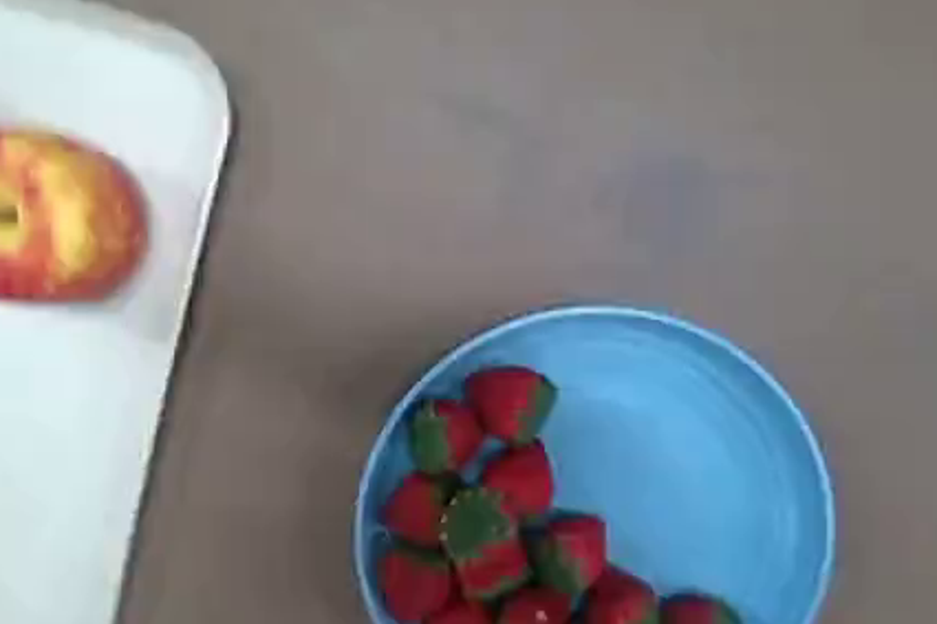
Query: If someone accidentally deleted half the image and the part of the blue bowl at (673, 437) vanished, which half went, right or left?
Result: Right
Query: I want a half-size crop that includes the part of the blue bowl at (673, 437). Which half do I discard, right or left?
Result: Left
